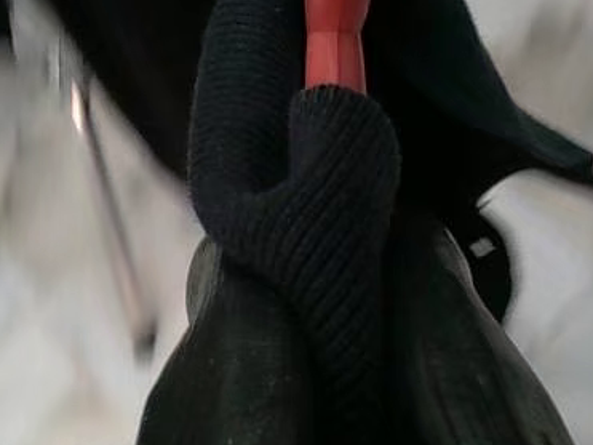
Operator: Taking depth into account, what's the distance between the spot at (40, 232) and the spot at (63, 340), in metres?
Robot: Approximately 0.189 m.
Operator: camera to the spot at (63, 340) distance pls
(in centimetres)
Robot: About 87.8 cm.
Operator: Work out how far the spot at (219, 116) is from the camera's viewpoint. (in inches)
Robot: It's 3.2 in away.
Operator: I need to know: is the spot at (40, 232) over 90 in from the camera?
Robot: no
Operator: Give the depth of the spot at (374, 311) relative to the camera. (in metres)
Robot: The spot at (374, 311) sits about 0.062 m away.
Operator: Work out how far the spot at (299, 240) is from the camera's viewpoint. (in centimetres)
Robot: 6.2 cm or so.
